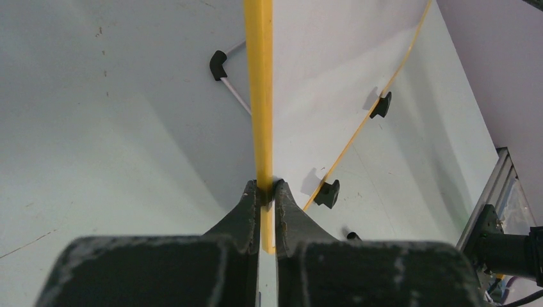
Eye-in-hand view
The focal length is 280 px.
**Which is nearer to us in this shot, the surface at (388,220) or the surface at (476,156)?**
surface at (388,220)

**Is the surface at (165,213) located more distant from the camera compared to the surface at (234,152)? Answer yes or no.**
No.

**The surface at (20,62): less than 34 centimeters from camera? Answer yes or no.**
Yes.

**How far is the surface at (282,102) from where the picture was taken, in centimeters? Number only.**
11

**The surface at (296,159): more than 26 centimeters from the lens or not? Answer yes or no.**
No.

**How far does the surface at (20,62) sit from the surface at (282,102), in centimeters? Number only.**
17

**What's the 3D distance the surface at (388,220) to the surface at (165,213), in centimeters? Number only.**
27

